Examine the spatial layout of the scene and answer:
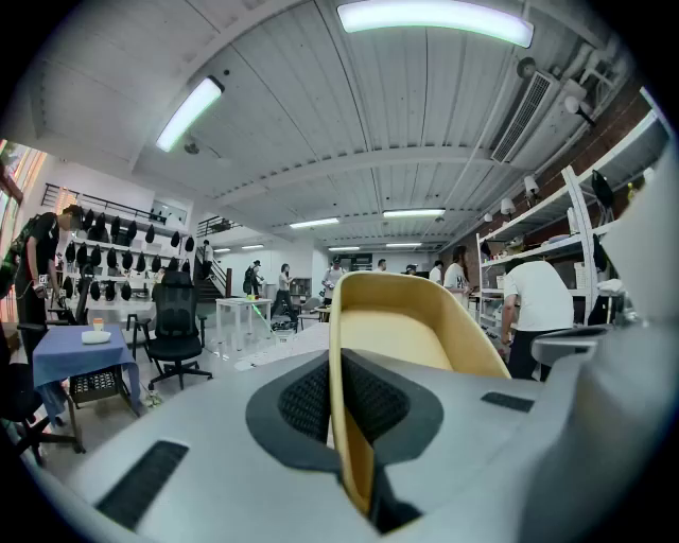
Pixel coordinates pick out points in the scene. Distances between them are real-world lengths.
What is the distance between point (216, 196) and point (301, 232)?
2722 millimetres

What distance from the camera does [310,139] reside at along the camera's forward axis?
178.2cm

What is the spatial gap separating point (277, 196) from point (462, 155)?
3.498m

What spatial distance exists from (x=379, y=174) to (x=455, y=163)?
129.6 centimetres

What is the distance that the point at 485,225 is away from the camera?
3.174 meters

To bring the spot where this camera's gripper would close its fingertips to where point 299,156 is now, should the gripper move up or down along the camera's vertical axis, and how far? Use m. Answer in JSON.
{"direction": "up", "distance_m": 1.833}

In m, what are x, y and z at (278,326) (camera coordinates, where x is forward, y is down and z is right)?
(3.514, 1.253, -1.446)

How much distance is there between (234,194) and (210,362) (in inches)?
122.80

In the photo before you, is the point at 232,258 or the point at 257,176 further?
the point at 232,258

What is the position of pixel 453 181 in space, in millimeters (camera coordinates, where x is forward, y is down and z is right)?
(2418, -1712, 2126)

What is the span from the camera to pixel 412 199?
129.31 inches

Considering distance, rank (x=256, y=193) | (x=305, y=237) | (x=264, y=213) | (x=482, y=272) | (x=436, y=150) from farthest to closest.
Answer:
(x=305, y=237) → (x=264, y=213) → (x=256, y=193) → (x=482, y=272) → (x=436, y=150)

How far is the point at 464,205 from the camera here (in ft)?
10.485

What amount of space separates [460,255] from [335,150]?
7.351 feet

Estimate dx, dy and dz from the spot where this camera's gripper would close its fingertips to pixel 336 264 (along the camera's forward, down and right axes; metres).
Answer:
(3.105, -0.215, -0.080)

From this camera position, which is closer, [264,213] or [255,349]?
[255,349]

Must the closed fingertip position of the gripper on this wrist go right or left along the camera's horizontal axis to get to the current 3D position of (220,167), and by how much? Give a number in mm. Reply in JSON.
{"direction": "left", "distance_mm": 2052}

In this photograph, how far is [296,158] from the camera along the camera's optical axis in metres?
2.142

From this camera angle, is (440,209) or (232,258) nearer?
(440,209)

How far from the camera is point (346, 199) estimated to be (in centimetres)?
348.1

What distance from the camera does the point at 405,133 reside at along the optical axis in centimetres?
159.7

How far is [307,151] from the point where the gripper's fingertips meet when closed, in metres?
2.681

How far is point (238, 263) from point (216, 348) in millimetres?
4153

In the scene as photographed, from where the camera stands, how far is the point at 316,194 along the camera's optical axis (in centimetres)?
324.6

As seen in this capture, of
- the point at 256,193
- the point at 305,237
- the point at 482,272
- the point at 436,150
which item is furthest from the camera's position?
the point at 305,237

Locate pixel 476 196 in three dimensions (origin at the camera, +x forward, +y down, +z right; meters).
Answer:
(2.723, -1.683, 3.014)

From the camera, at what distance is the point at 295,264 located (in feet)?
17.375
